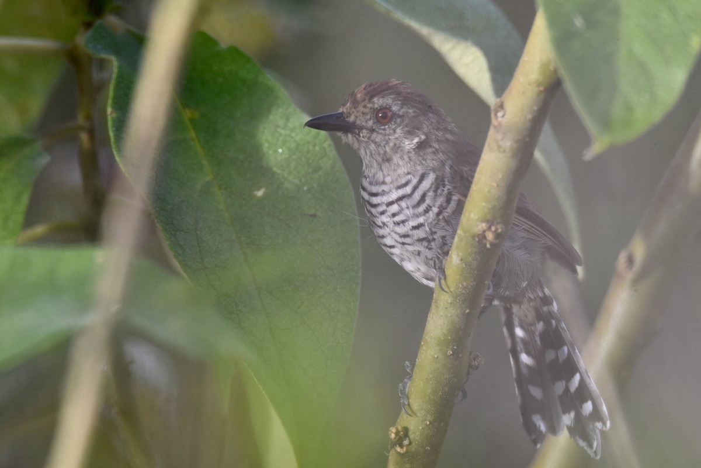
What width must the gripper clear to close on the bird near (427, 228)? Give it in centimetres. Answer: 4.7
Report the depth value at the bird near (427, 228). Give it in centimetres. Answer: 33.1
